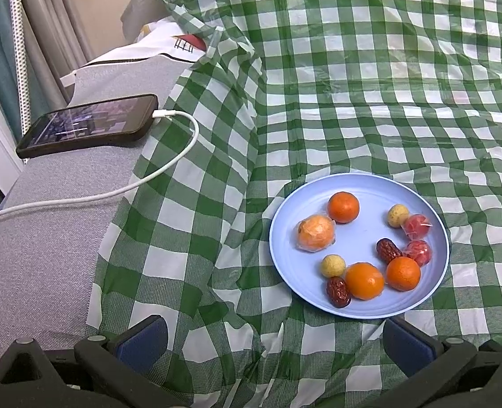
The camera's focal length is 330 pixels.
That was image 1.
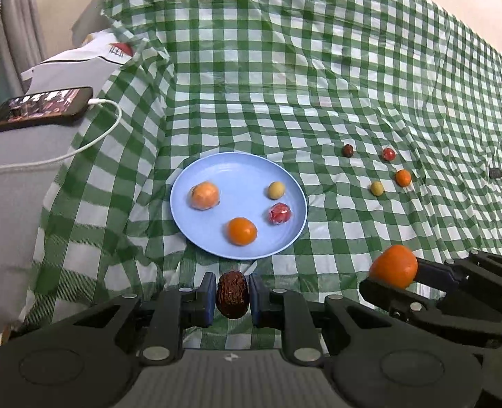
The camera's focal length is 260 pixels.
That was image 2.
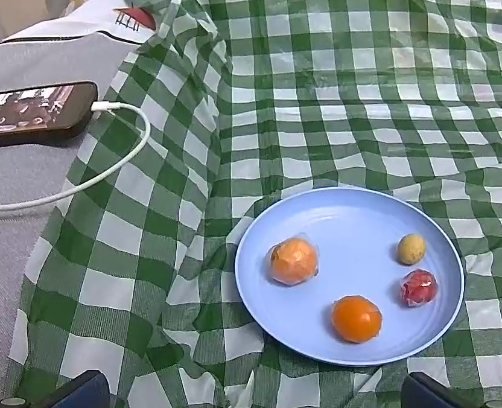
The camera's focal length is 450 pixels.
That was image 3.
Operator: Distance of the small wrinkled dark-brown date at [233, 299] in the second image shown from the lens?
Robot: I'd say 4.9 inches.
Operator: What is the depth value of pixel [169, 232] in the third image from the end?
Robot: It's roughly 11.2 inches from the lens.
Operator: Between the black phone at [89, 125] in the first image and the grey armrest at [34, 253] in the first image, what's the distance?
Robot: About 6.0 inches apart.
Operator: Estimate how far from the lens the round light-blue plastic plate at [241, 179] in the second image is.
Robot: Estimated at 16.6 inches.
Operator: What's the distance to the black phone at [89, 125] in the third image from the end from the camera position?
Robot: Maybe 12.2 inches.
